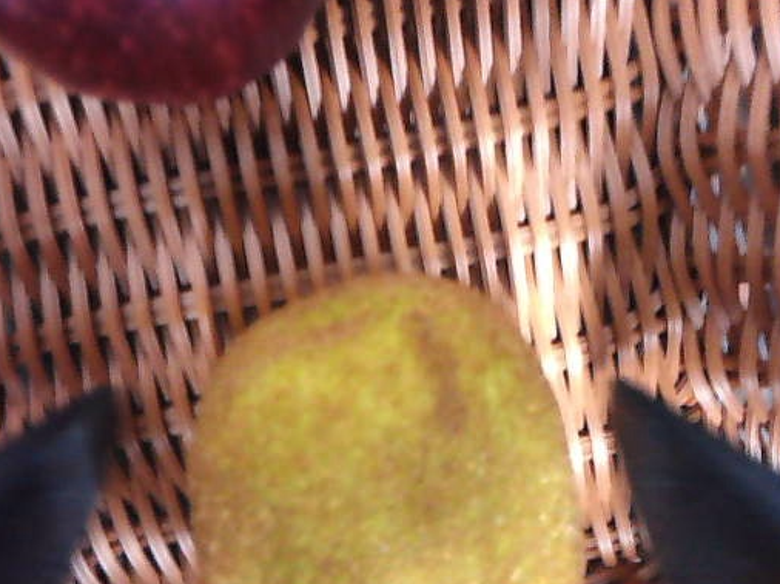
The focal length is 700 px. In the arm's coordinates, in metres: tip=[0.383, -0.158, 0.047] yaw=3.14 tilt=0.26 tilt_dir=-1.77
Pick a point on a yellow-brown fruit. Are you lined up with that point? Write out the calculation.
Yellow-brown fruit: at (386, 455)
Spot straight below the gripper: (370, 400)
Error right in the picture ≈ 0.000 m
Error up in the picture ≈ 0.005 m, ignoring height (the point only appears below the landing spot because of the viewpoint)
Picture right, in the arm's axes = (cos(yaw), sin(yaw)) = (cos(3.14), sin(3.14)) = (-1.000, 0.002)
Picture up, in the arm's axes = (-sin(yaw), cos(yaw)) = (-0.002, -1.000)
Move = error right · picture right + error up · picture up = 0.000 · (-1.000, 0.002) + 0.005 · (-0.002, -1.000) = (0.000, -0.005) m
Goal = tip + move = (0.383, -0.158) + (0.000, -0.005) = (0.383, -0.163) m
Length of the move = √(0.000² + (-0.005)²) = 0.005 m
Lined up (within 0.02 m)? 0.005 < 0.02, so yes
